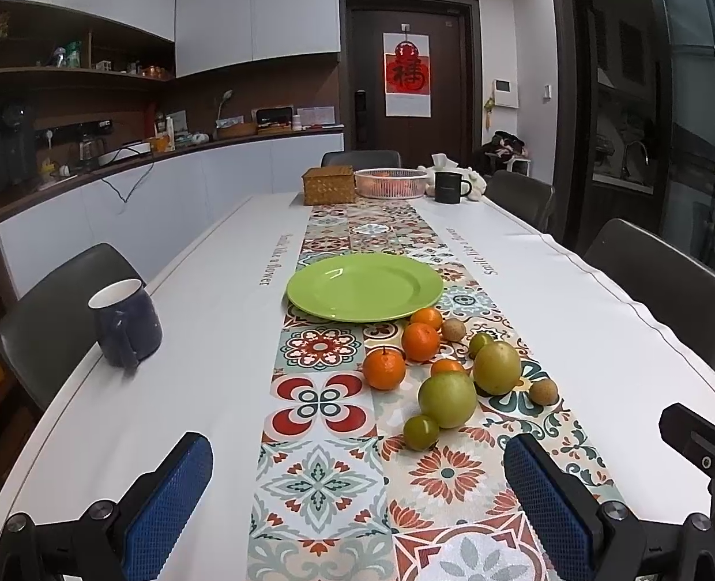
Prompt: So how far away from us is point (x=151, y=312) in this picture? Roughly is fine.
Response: about 387 mm

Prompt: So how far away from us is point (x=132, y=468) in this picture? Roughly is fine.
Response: about 234 mm

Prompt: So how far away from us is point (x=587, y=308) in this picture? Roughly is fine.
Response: about 466 mm

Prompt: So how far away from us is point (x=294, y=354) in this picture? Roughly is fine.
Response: about 386 mm

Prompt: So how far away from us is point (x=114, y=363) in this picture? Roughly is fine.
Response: about 359 mm

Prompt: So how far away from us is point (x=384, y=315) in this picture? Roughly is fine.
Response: about 421 mm

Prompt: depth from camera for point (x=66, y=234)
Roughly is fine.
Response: about 834 mm

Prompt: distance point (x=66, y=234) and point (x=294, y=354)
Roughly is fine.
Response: about 999 mm

